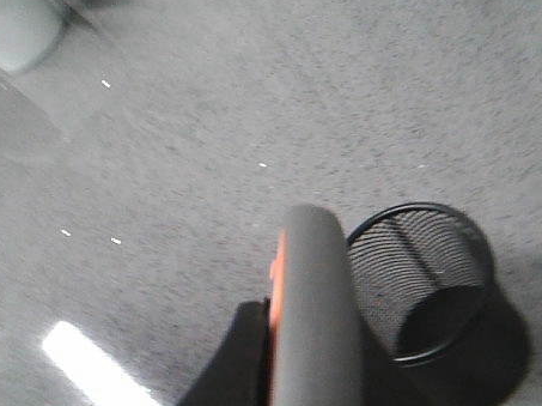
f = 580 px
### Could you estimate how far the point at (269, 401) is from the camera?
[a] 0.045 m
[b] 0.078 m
b

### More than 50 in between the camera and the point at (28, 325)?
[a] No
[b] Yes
a

